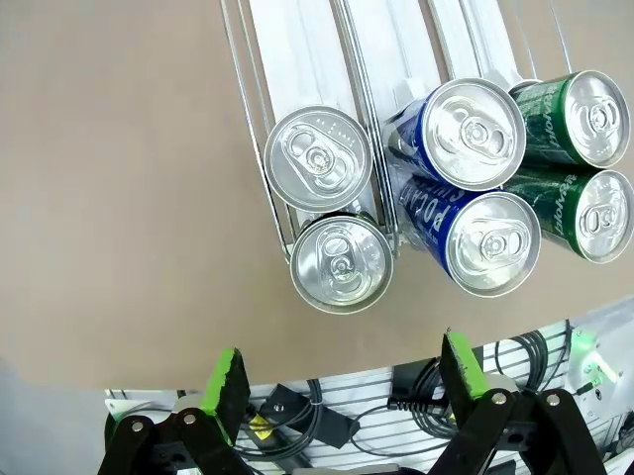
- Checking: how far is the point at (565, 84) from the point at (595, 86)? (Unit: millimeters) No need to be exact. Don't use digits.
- nineteen millimetres
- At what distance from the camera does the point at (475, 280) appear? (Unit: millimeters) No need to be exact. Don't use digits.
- one hundred fifty-eight millimetres
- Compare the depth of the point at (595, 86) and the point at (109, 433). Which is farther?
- the point at (109, 433)
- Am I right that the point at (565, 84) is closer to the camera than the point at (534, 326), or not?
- yep
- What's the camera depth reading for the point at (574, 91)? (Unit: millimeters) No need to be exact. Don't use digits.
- one hundred thirty-four millimetres
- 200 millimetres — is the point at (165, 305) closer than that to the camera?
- nope
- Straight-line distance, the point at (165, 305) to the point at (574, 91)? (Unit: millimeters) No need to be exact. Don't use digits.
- three hundred sixty-three millimetres
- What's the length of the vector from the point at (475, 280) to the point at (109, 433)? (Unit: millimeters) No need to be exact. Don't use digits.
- six hundred sixty-six millimetres
